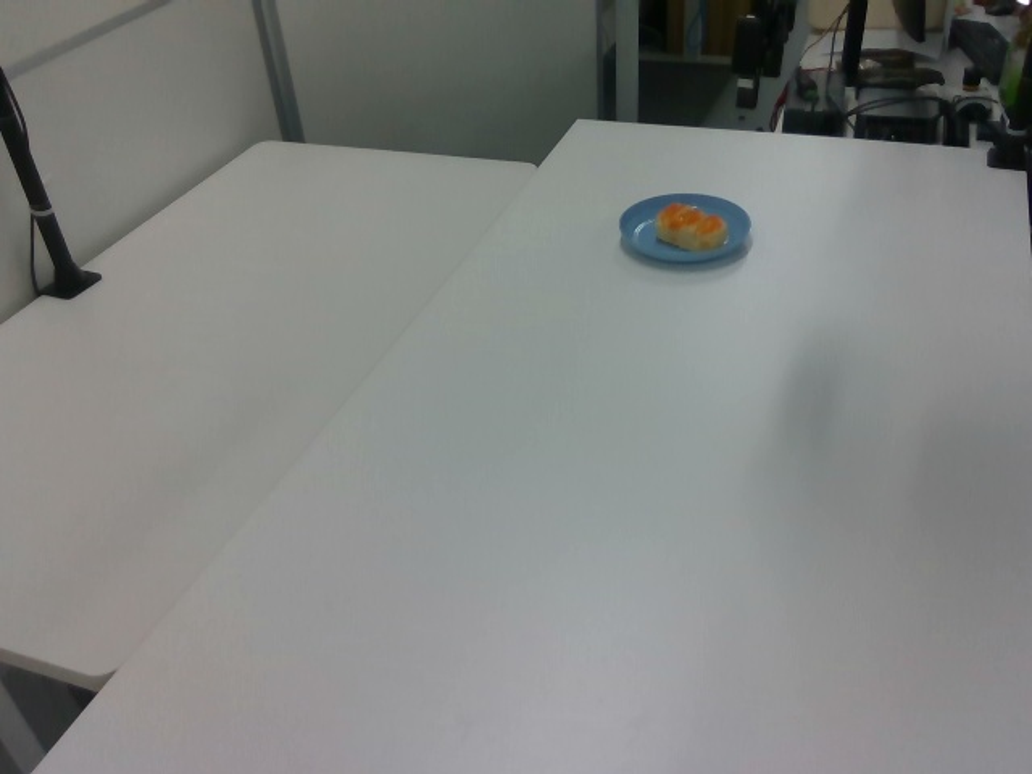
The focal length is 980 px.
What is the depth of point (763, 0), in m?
1.01
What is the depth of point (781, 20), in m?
1.04
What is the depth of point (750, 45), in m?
1.01
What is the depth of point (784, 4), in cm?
106.3
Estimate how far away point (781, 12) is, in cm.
105.5
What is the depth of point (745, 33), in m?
1.01
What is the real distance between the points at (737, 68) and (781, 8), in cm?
9.2
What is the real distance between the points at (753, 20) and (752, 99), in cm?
9.1
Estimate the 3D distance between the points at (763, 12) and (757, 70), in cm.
5.9
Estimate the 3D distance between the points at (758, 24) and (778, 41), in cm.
12.6
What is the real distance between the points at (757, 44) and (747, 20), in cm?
2.6
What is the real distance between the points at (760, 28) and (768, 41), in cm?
4.2
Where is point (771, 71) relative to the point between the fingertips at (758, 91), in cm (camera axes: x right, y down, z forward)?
2.1, -3.0, 2.5
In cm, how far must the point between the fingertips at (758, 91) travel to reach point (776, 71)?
4.5
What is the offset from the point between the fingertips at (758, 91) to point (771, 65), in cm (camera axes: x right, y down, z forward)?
2.0, -3.6, 2.0
